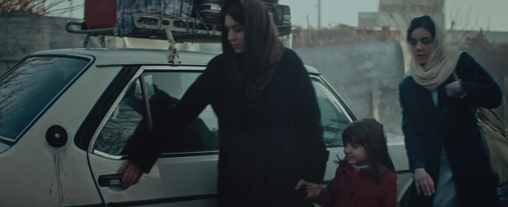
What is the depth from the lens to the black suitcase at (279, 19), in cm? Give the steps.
Edges: (274, 2), (288, 33)
Physical size across the line of sight ~ 22.7 cm
Size in the image = sqrt((288 - 274)**2 + (33 - 2)**2) = 34 px
Focal length ~ 510 px
Depth = focal length * physical size / size in the image = 510 * 22.7 / 34 = 340.5 cm
